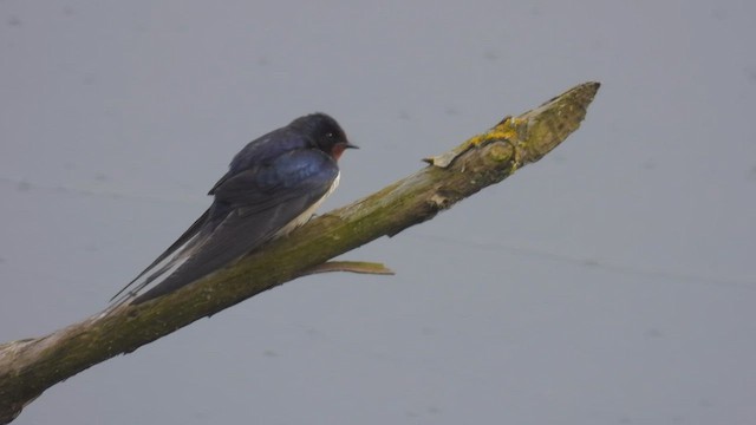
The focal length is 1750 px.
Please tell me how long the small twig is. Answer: 49 mm
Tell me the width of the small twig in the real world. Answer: 6 mm
